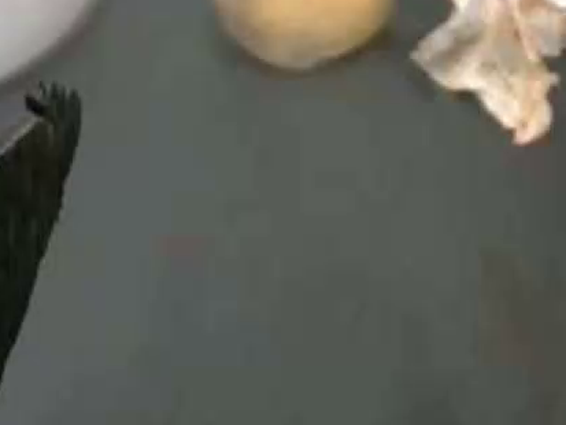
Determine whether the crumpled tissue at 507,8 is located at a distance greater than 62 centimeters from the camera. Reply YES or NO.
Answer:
NO
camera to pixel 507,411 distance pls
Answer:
20.5 centimeters
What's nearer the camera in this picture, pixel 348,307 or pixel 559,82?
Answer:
Pixel 348,307
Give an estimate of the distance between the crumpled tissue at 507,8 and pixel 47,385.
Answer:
20.8 centimeters
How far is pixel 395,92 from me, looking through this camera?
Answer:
30.9 centimeters
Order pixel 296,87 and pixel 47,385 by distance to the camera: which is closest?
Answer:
Pixel 47,385
